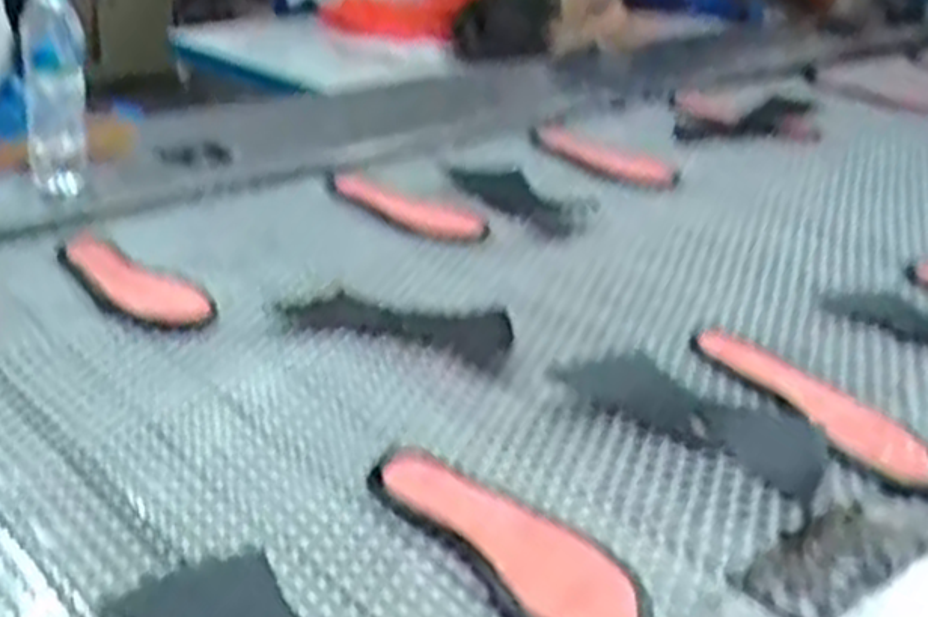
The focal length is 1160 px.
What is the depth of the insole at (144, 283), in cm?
107.9
